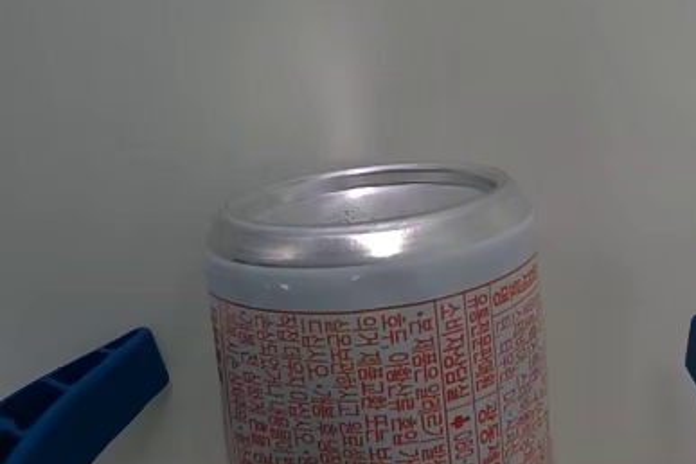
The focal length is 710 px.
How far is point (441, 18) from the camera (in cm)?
13.9
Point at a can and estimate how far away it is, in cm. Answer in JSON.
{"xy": [385, 385], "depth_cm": 9.2}
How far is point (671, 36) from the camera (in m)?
0.15
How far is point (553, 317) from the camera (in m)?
0.15
